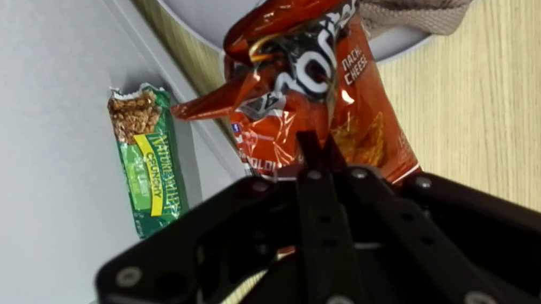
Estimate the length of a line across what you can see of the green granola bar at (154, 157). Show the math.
Physical span ≈ 3.9 cm
Endpoints: (122, 165), (176, 153)
Span in pixels = √((176 - 122)² + (165 - 153)²) = 55 px
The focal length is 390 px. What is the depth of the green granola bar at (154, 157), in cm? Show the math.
Depth = focal length · physical span / span in pixels = 390 · 3.9 / 55 = 27.7 cm
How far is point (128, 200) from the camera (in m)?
0.32
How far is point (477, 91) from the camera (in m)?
0.29
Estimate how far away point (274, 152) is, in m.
0.15
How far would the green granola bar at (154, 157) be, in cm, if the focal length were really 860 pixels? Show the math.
Depth = focal length · physical span / span in pixels = 860 · 3.9 / 55 = 61.0 cm
